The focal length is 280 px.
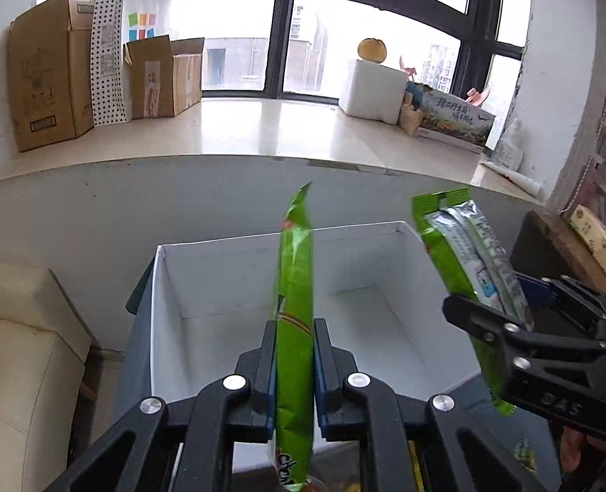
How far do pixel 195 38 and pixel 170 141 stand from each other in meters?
0.476

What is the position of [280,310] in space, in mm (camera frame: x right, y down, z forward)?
(-8, 24, 101)

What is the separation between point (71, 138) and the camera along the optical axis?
0.444m

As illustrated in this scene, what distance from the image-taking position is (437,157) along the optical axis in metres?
0.586

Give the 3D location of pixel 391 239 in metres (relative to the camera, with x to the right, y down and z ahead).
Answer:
(0.113, -0.008, 0.343)

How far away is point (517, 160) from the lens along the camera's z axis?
61.6cm

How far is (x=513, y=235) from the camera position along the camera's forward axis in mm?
598

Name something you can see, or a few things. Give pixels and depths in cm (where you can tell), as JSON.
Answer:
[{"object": "green snack bag", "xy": [296, 305], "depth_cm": 10.4}, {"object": "open white box", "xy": [174, 305]}]

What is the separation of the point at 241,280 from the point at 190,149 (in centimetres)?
25.3

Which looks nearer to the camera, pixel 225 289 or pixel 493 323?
pixel 493 323

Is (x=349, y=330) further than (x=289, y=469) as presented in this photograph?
Yes

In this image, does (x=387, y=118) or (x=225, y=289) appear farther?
(x=387, y=118)

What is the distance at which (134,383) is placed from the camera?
237 mm

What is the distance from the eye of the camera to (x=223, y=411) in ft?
0.208

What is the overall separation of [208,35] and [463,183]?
868 millimetres

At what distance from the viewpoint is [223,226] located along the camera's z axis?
1.572 feet

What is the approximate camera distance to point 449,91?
34.35 inches

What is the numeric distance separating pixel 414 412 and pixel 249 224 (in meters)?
0.445
